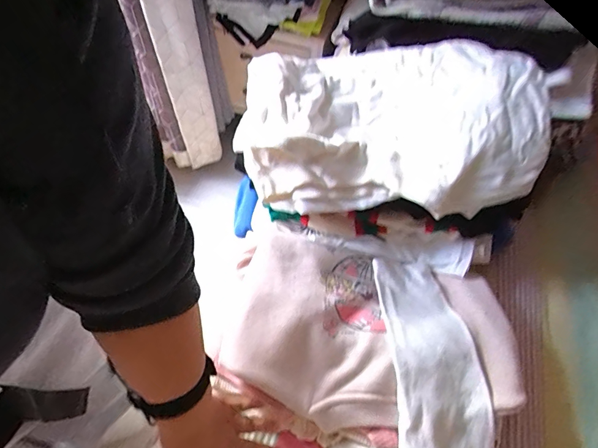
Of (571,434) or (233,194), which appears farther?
(233,194)

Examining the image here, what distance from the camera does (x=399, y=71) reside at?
58.6cm

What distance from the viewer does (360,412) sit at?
465 mm

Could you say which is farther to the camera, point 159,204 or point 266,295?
point 266,295

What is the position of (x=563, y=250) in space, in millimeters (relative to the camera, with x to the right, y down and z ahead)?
(561, 55, 814)

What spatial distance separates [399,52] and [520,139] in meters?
0.219

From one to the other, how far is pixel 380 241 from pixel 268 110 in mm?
268

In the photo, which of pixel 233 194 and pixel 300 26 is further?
pixel 233 194

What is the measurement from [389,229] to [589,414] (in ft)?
1.201

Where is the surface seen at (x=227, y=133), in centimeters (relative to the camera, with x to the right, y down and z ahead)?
(-28.2, -35.4, 150.4)

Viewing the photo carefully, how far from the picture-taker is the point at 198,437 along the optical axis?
1.219 feet

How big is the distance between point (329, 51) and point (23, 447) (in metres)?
1.139

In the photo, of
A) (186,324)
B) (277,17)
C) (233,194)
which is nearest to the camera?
(186,324)

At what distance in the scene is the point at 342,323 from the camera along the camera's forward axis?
50.1 cm

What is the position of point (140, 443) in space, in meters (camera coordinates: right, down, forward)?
(-0.334, 0.462, 0.808)

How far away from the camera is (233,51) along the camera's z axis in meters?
1.287

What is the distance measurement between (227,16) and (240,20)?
0.046 meters

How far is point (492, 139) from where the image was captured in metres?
0.497

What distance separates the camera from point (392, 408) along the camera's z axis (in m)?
0.466

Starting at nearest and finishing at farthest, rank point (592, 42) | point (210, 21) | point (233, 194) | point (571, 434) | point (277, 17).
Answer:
point (571, 434), point (592, 42), point (277, 17), point (210, 21), point (233, 194)

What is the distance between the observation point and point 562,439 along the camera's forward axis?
508mm

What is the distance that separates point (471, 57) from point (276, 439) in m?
0.578

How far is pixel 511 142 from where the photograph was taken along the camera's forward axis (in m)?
0.492
